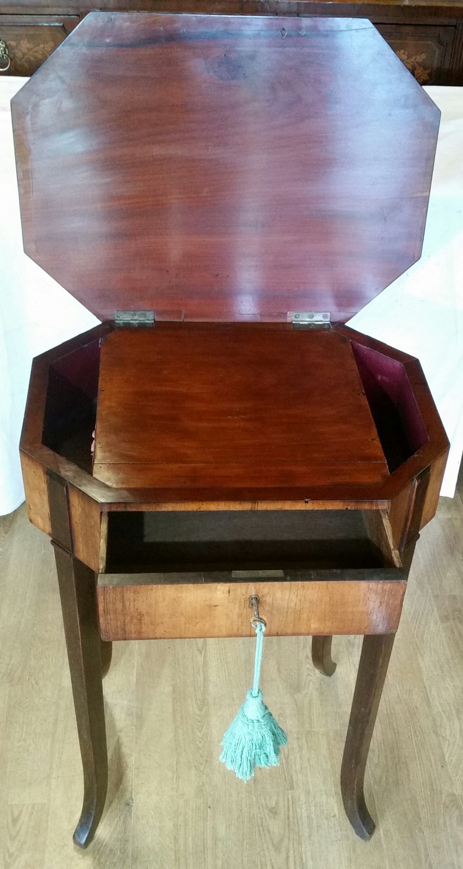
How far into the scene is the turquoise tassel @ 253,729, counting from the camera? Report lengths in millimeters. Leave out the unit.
1298
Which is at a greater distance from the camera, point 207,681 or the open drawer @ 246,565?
point 207,681
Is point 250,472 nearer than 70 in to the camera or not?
yes
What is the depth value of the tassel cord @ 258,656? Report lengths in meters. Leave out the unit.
1.202
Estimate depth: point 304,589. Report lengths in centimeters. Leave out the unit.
112.4
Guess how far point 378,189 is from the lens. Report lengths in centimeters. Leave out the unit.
133.3
